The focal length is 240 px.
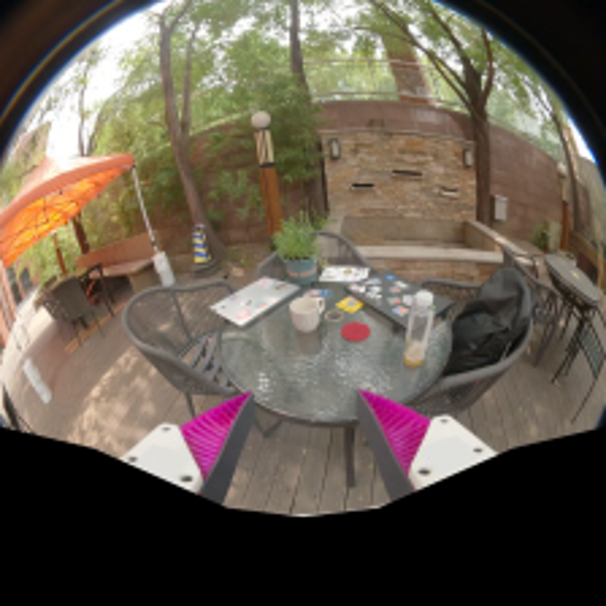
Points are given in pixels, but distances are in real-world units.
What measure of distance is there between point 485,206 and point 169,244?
17.749ft

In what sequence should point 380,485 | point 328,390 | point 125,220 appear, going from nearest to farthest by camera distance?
point 328,390, point 380,485, point 125,220

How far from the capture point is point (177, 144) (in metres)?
2.459

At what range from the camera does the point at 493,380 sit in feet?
2.174

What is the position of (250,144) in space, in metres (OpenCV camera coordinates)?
(-0.744, -2.152, 2.655)

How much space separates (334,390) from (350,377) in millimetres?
59

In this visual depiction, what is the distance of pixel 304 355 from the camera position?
65.4 centimetres

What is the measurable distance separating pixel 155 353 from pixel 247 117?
322.8 cm

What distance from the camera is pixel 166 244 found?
3.487 m

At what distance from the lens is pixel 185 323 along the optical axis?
119.6 centimetres

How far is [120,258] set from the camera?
2942 millimetres

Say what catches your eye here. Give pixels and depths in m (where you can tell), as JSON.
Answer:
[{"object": "round glass desk", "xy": [271, 366]}, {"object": "clear bottle", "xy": [417, 328]}, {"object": "light-coloured cup", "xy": [309, 315], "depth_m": 0.699}]

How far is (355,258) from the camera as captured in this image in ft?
4.666

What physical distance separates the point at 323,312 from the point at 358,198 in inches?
117.78

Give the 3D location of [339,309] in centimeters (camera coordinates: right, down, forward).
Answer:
(12.4, 2.8, 83.0)

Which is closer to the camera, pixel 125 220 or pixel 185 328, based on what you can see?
pixel 185 328

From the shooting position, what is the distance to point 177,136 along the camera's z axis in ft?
7.831

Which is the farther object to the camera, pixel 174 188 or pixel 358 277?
pixel 174 188
